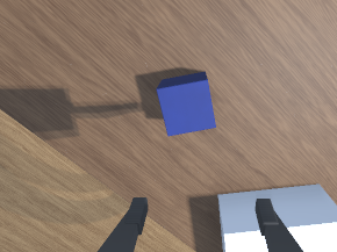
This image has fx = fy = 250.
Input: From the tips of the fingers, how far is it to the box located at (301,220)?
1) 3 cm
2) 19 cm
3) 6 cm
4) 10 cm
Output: 2) 19 cm
